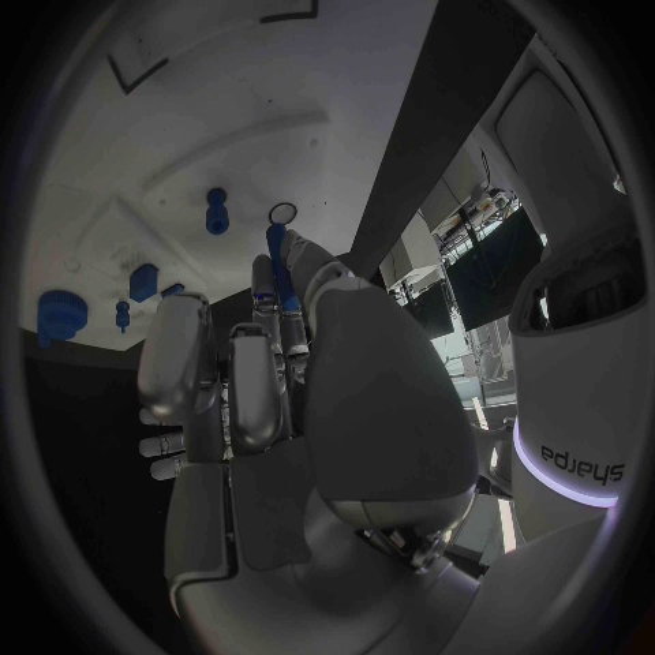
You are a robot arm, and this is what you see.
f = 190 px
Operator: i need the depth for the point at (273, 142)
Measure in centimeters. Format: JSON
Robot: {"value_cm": 7.8}
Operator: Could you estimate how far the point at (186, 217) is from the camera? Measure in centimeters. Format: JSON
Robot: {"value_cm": 9.2}
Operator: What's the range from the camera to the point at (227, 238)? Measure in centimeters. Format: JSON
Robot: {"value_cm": 12.8}
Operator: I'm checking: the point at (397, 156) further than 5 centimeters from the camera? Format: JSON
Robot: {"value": true}
